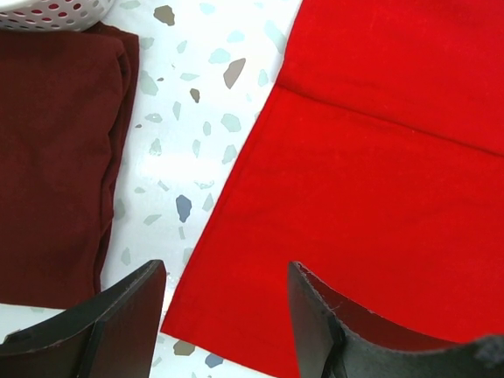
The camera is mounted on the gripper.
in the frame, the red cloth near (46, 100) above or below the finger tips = above
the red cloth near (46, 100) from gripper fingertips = 20.6 cm
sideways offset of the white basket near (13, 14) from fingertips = left 14.6 cm
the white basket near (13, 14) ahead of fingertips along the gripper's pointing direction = 17.2 cm
